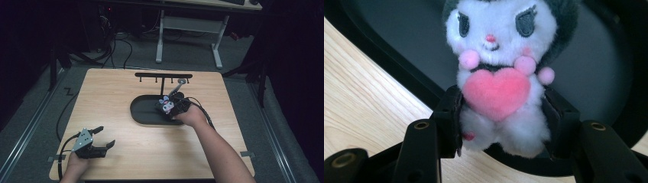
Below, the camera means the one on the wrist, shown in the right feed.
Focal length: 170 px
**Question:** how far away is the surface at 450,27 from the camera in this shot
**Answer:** 0.073 m

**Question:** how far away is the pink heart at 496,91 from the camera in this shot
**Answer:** 0.063 m

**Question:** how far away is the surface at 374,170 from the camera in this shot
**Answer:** 0.058 m

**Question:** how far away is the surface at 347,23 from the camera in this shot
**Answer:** 0.144 m

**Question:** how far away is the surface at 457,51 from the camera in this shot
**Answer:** 0.075 m

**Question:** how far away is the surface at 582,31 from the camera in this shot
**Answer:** 0.140 m

